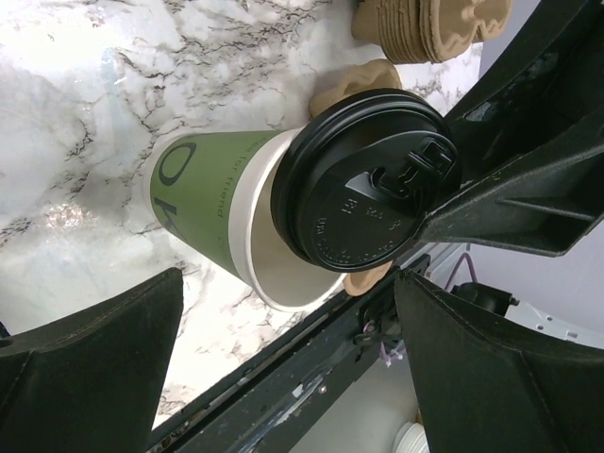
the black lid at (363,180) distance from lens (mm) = 141
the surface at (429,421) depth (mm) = 108
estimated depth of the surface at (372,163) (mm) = 138
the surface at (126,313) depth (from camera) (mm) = 102
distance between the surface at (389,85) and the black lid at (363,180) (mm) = 218
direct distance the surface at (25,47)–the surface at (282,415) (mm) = 371
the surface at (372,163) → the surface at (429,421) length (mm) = 87
